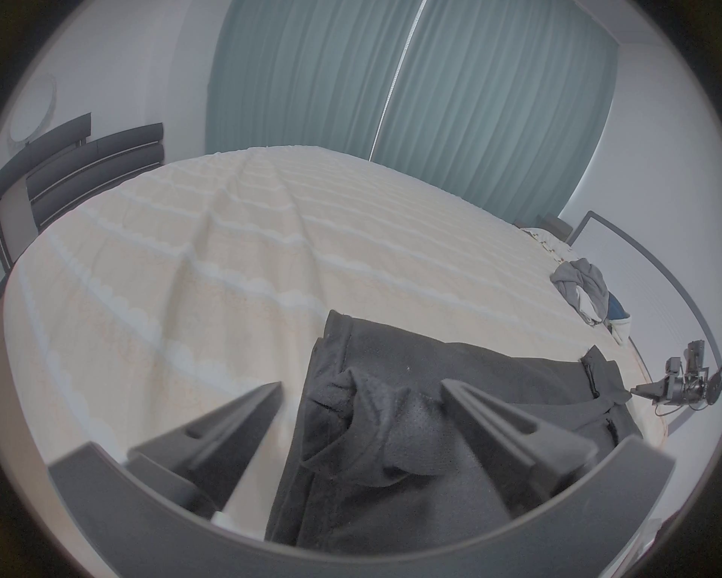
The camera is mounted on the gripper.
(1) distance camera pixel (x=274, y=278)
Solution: about 16.0 cm
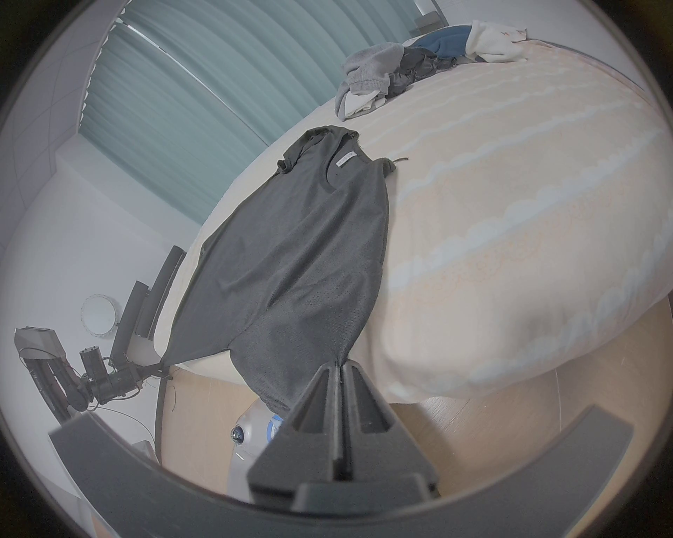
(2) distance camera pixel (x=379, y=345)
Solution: about 10.7 cm
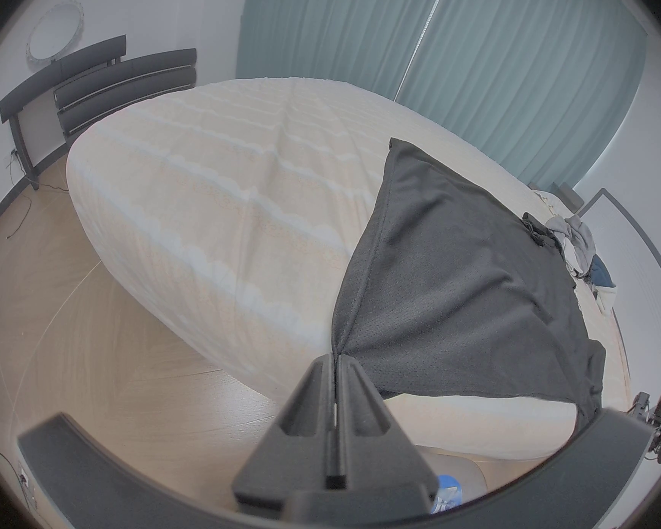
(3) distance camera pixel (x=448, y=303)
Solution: about 14.9 cm
